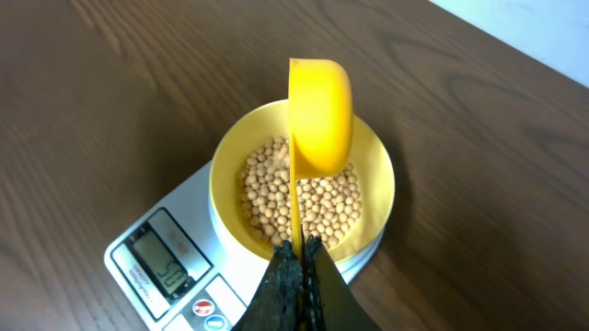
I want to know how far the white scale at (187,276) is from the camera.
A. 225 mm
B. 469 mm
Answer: A.
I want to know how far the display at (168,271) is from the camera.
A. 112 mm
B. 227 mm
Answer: B.
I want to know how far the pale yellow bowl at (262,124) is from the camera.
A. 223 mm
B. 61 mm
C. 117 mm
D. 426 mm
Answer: A.
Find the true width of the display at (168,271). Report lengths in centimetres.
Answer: 1.8 cm
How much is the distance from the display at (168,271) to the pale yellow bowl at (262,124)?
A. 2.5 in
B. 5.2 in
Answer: B.
